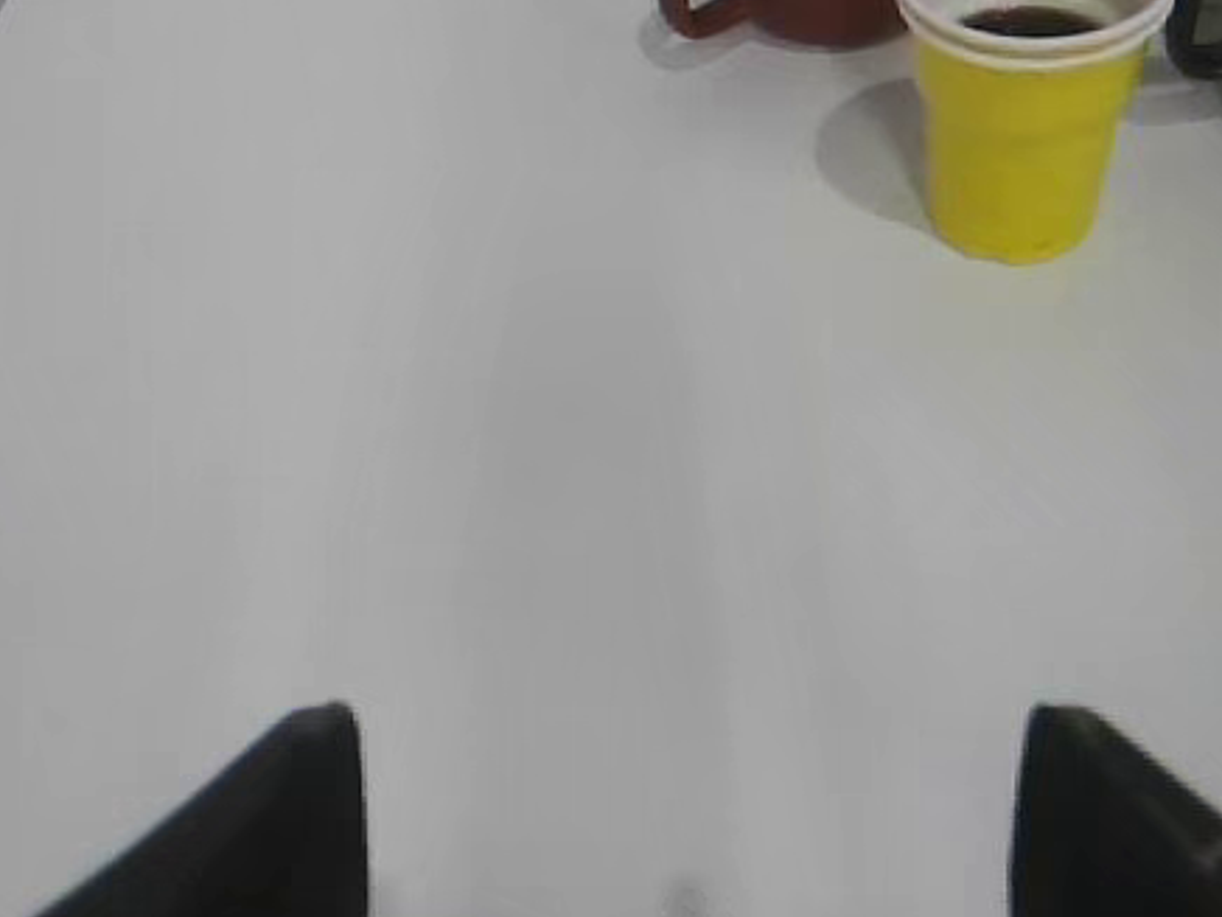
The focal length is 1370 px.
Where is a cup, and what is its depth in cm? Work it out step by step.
Location: (1021, 105)
Endpoints: (911, 33), (1125, 109)
Apparent size = √((1125 − 911)² + (109 − 33)²) = 227 px
True size ≈ 6.2 cm
Distance from the camera = focal length × true size ÷ apparent size = 1370 × 6.2 ÷ 227 = 37.4 cm
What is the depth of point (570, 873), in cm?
29.7
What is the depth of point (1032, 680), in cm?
31.5
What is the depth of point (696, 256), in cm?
42.6
